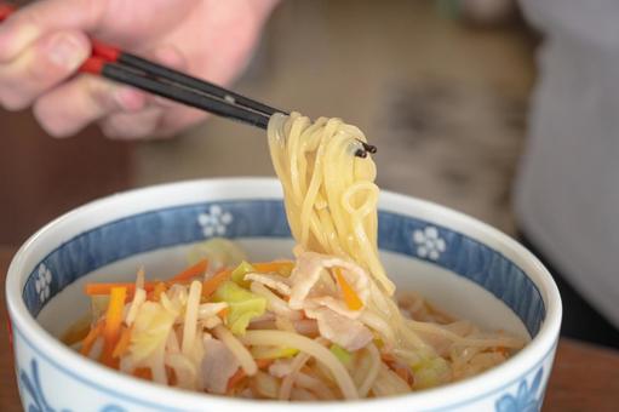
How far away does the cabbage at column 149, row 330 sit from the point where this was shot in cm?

The cabbage at column 149, row 330 appears at a camera distance of 44.6 centimeters.

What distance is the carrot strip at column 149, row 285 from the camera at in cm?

From where the picture was taken, the carrot strip at column 149, row 285 is about 48.6 centimeters away.

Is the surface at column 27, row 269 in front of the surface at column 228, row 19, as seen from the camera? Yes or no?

yes

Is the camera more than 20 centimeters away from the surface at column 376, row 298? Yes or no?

yes

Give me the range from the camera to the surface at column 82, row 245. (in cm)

The surface at column 82, row 245 is at a depth of 49.6 centimeters.

